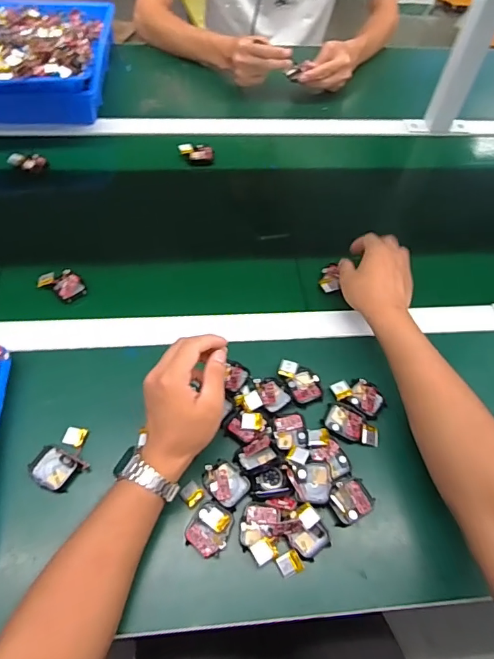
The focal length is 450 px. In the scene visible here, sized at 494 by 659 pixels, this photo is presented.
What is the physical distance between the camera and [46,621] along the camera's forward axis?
0.341 m

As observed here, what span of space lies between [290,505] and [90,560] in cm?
18.8

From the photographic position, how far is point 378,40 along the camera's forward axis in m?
0.903

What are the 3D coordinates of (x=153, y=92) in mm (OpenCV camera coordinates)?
(-176, -447, 842)

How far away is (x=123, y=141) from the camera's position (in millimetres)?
800

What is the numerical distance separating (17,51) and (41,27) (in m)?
0.173

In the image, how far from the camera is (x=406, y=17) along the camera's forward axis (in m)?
2.297

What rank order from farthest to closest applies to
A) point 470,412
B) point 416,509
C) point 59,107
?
1. point 59,107
2. point 416,509
3. point 470,412

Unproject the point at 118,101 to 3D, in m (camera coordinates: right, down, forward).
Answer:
(-0.231, -0.409, 0.799)

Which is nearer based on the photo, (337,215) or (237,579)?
(237,579)

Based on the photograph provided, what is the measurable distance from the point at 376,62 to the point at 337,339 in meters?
0.712

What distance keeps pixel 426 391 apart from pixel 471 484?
0.296 feet

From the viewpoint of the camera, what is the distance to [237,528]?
43.9 centimetres

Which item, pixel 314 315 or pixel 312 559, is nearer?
pixel 312 559

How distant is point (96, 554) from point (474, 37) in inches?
33.39

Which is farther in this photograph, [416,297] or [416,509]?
[416,297]

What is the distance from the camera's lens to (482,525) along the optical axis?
14.85 inches

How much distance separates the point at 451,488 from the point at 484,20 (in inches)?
26.43

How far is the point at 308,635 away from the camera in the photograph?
599 mm

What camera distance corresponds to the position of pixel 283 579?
1.376 ft

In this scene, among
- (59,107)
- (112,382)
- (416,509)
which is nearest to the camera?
(416,509)

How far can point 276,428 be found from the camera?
493mm

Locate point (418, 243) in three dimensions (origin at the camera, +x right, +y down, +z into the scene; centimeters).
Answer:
(37.3, -18.7, 97.0)
